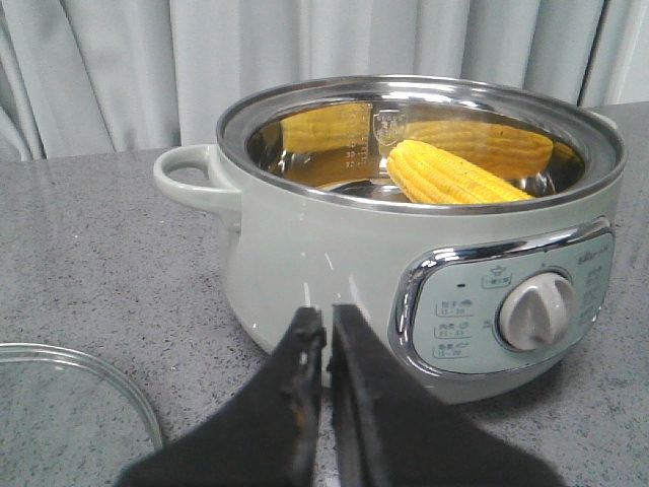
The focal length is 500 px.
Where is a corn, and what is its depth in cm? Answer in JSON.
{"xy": [512, 152], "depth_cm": 37.5}
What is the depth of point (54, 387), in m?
0.311
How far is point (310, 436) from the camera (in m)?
0.064
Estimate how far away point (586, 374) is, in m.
0.324
